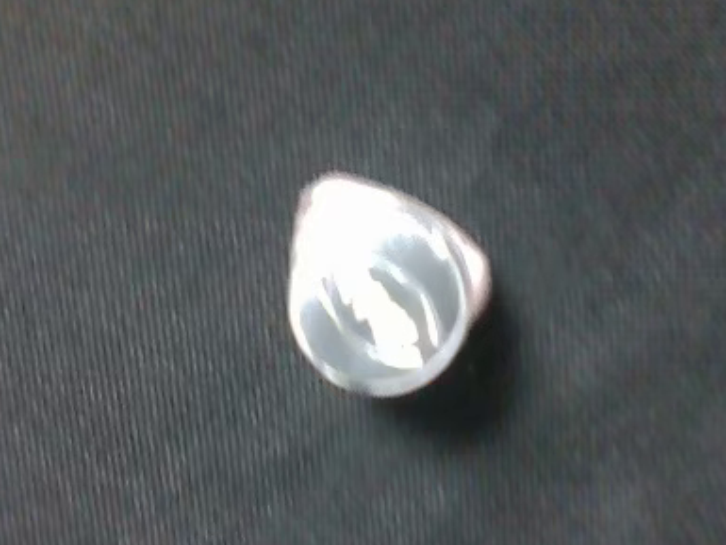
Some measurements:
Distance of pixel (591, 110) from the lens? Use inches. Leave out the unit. 10.6
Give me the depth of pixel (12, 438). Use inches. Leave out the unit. 11.0
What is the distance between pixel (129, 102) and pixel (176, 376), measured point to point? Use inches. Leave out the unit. 2.6
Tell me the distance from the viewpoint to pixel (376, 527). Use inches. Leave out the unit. 11.1
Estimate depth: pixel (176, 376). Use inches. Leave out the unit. 10.9
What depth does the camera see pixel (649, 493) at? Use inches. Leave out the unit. 11.0
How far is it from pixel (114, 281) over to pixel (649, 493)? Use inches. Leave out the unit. 5.6
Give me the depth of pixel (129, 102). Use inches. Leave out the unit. 10.7
